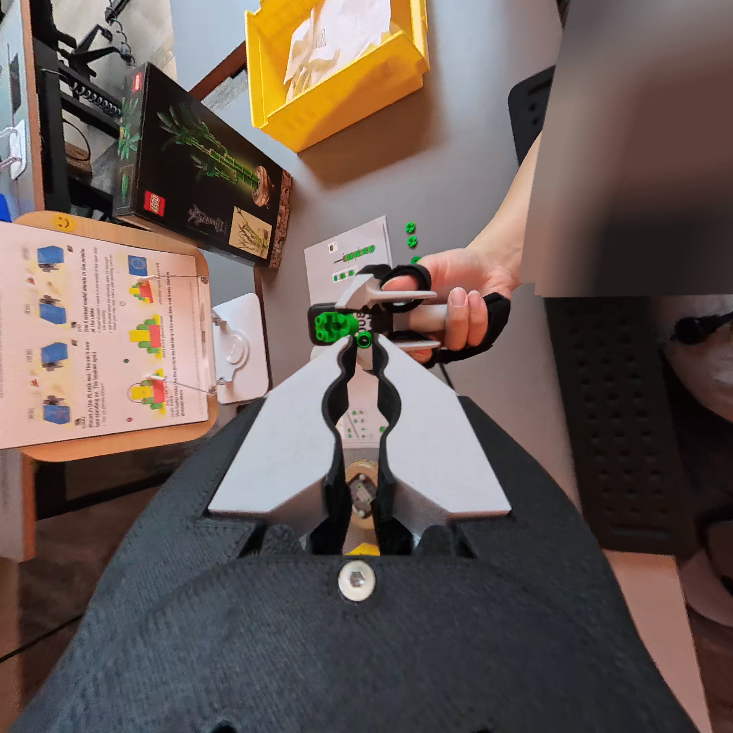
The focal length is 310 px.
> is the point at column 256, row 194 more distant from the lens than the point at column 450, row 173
Yes.
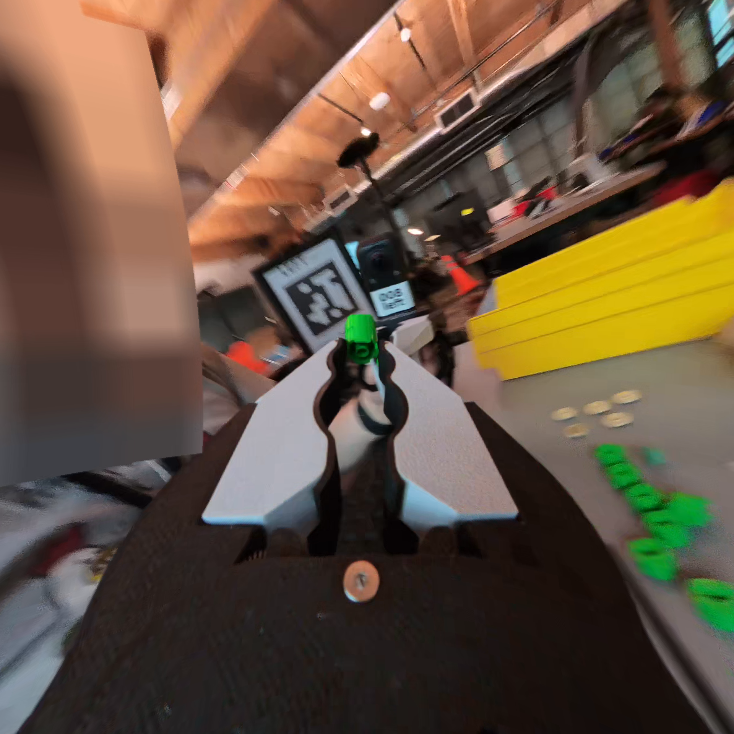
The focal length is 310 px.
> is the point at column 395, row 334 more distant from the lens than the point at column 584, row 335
No.
